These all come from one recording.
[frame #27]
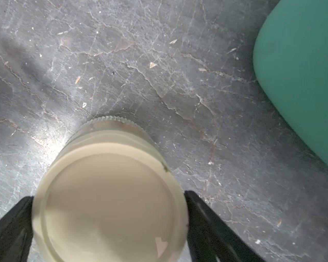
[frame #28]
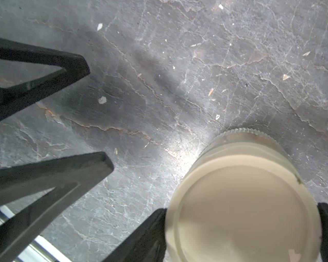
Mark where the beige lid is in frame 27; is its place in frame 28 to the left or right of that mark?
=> right
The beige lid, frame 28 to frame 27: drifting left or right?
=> left
